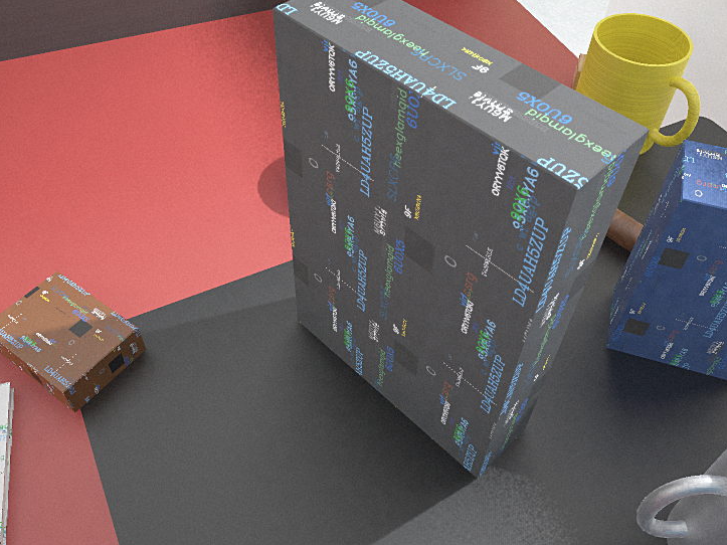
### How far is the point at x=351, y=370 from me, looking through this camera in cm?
53.9

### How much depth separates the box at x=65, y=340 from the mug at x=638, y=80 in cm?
12.4

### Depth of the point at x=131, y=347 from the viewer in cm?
52.9

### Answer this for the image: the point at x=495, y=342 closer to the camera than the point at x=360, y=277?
yep

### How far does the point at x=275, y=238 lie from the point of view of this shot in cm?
62.8

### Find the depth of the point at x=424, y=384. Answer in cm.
46.6

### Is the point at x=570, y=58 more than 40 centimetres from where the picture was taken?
yep

